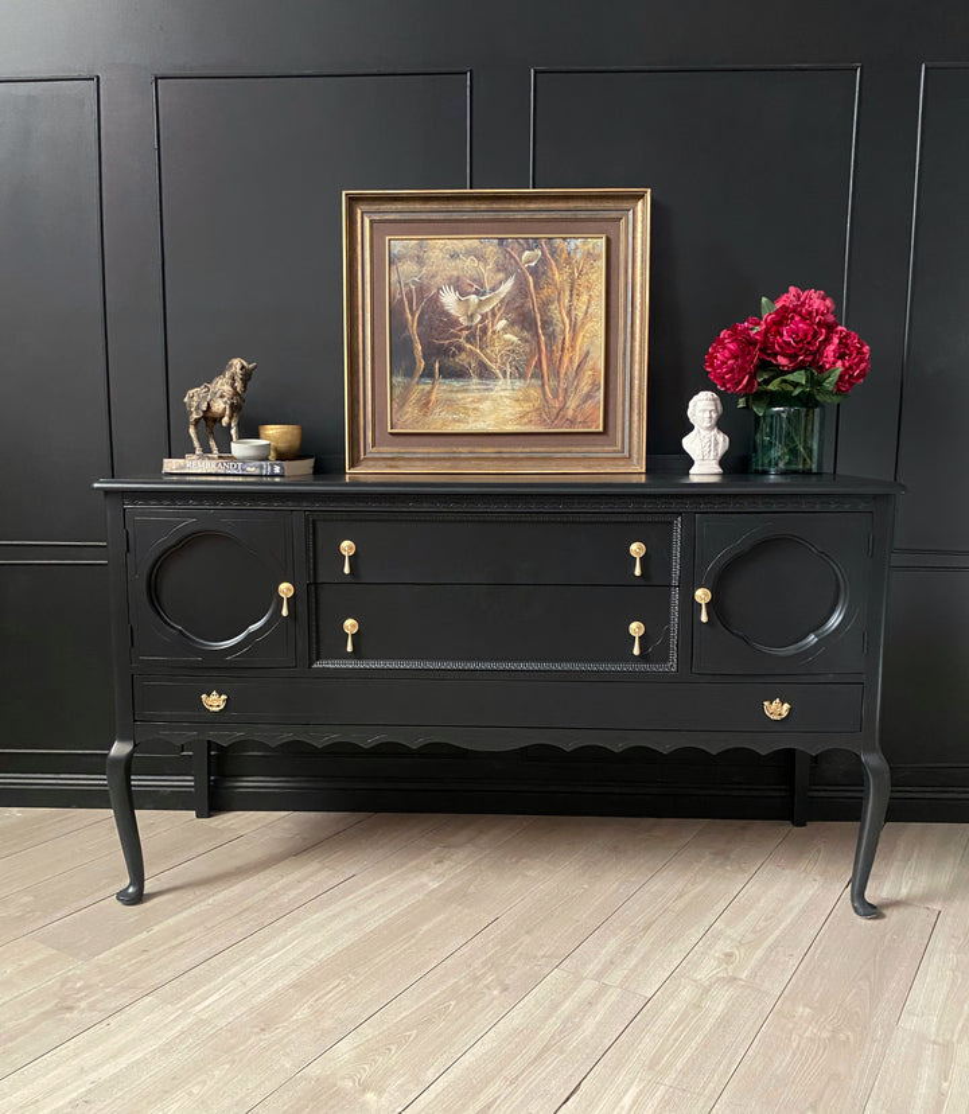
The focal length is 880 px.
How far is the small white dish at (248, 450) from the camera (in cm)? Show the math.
Endpoints: (230, 450), (271, 450)
Actual size ≈ 10.2 cm
Size in the image = 271 − 230 = 41 px
Distance = focal length × actual size ÷ size in the image = 880 × 10.2 ÷ 41 = 218.9 cm
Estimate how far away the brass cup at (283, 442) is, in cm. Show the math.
Endpoints: (259, 437), (302, 437)
Actual size ≈ 11.5 cm
Size in the image = 302 − 259 = 43 px
Distance = focal length × actual size ÷ size in the image = 880 × 11.5 ÷ 43 = 235.3 cm
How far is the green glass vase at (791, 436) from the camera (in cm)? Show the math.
Endpoints: (753, 439), (822, 439)
Actual size ≈ 17.3 cm
Size in the image = 822 − 753 = 69 px
Distance = focal length × actual size ÷ size in the image = 880 × 17.3 ÷ 69 = 220.6 cm
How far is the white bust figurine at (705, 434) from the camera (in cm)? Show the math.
Endpoints: (702, 391), (707, 476)
Actual size ≈ 21.6 cm
Size in the image = √((707 − 702)² + (476 − 391)²) = 85 px
Distance = focal length × actual size ÷ size in the image = 880 × 21.6 ÷ 85 = 223.6 cm
